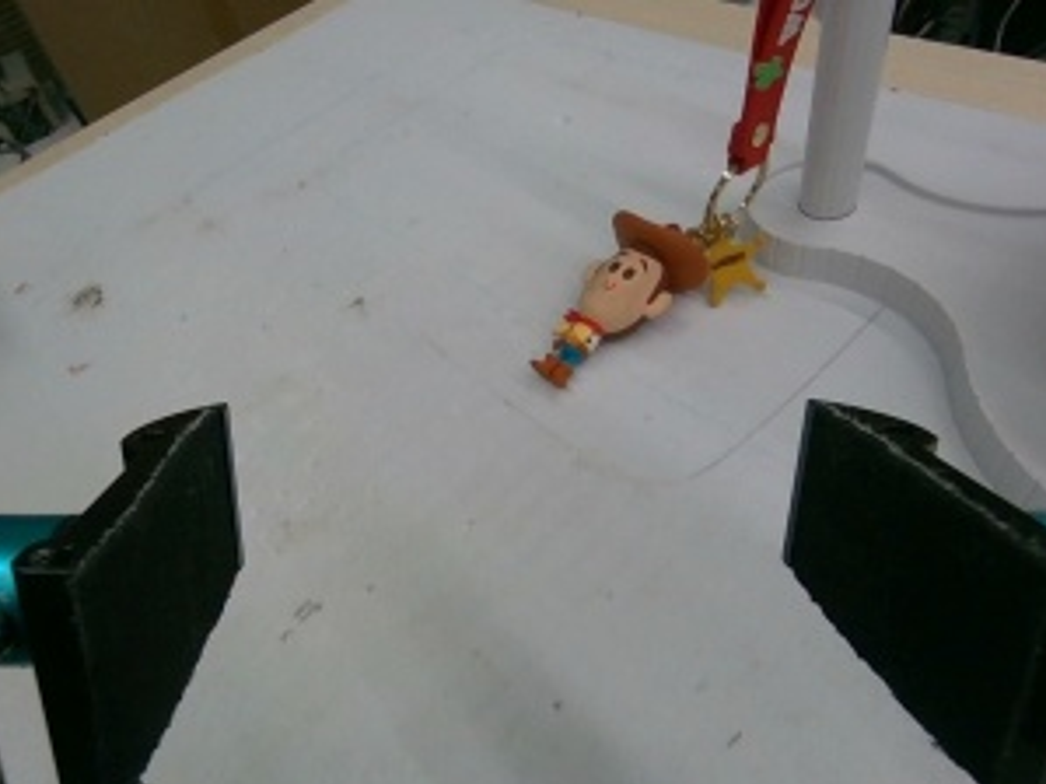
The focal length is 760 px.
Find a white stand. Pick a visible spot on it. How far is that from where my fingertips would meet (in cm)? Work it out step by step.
Where the fingertips would meet: pixel (493, 463), depth ≈ 11.2 cm
White stand: pixel (851, 47), depth ≈ 23.9 cm
Ahead = object depth − fingertip depth = 23.9 − 11.2 = 12.7 cm
Right of the fingertips ≈ 12.4 cm
Down from the fingertips ≈ -12.4 cm
Straight-line distance = √(ahead² + right² + down²) = √(12.7² + 12.4² + (-12.4)²) = 21.7 cm
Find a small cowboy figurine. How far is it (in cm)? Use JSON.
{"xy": [659, 267], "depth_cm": 27.2}
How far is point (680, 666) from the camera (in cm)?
20.0
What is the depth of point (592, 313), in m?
0.27
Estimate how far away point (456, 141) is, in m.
0.40
